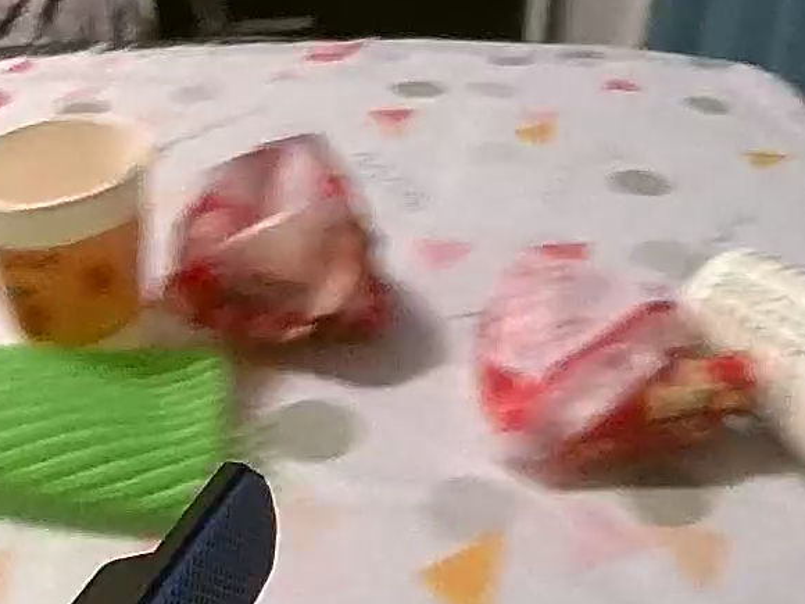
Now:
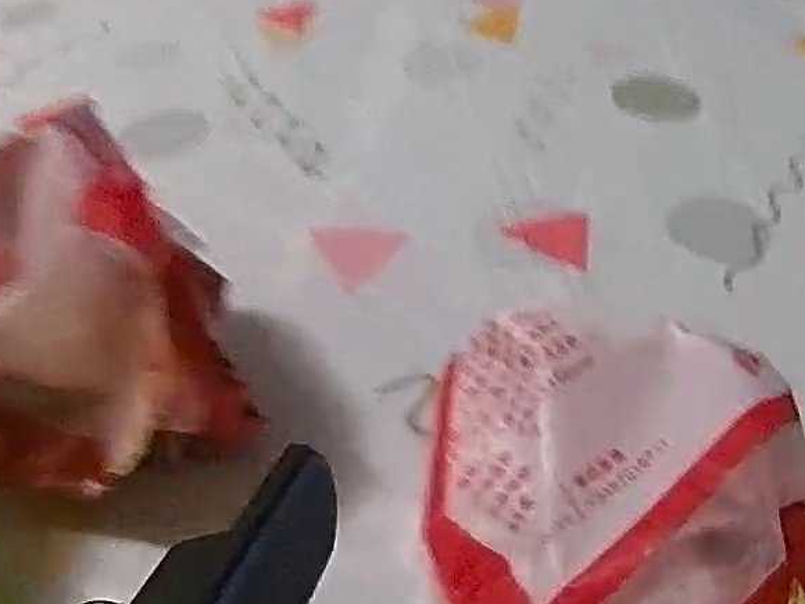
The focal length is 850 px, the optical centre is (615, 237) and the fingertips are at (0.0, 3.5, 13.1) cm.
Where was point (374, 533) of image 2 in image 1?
[448, 380]
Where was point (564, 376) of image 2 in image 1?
[557, 284]
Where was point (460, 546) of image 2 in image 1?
[495, 371]
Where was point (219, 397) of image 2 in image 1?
[374, 300]
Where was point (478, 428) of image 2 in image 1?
[512, 312]
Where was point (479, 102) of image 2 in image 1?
[521, 177]
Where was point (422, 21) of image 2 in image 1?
[484, 126]
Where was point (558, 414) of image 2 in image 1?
[553, 297]
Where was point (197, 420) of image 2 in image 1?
[361, 309]
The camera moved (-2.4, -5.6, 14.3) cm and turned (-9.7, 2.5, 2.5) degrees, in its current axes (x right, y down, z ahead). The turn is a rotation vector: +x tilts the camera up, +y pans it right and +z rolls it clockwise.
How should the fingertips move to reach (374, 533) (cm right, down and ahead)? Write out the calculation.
Same point in image 1: (448, 380)
Lens distortion: significant, but it mostly cancels in the depth
With the camera's turn undone = (448, 380) rotated by (9.7, -2.5, -2.5) degrees = (415, 243)
Parallax in y = 243 - 533 = -290 px
Pixels from centre = 243 - 237 = 6 px
Depth = (focal length * move down - pixels from centre * move ahead) / parallax = (850 * (-5.6) - 6 * 14.3) / (-290) = (-4760 - 85.8) / (-290) = -4845.8 / (-290) = 16.7 cm
Right of the camera ~ -5.1 cm
Down from the camera ~ 6.3 cm
From the fingertips = (right, down, depth) - fingertips = (-5.1, 6.3, 16.7) - (0.0, 3.5, 13.1) = (-5.1, 2.8, 3.6) cm
If I closed now, would that point be between the fingertips? no
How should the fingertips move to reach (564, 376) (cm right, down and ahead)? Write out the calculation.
Same point in image 1: (557, 284)
Lens distortion: small
With the camera's turn undone = (557, 284) rotated by (9.7, -2.5, -2.5) degrees = (518, 143)
Parallax in y = 143 - 376 = -233 px
Pixels from centre = 143 - 237 = -94 px
Depth = (focal length * move down - pixels from centre * move ahead) / parallax = (850 * (-5.6) - (-94) * 14.3) / (-233) = (-4760 - (-1344.2)) / (-233) = -3415.8 / (-233) = 14.7 cm
Right of the camera = (x - centre x) * depth / focal length = (564 - 615) * 14.7 / 850 = -0.9 cm
Down from the camera = (y - centre y) * depth / focal length = (376 - 237) * 14.7 / 850 = 2.4 cm
From the fingertips = (right, down, depth) - fingertips = (-0.9, 2.4, 14.7) - (0.0, 3.5, 13.1) = (-0.9, -1.1, 1.6) cm
If I closed now, would that point be between the fingertips? no
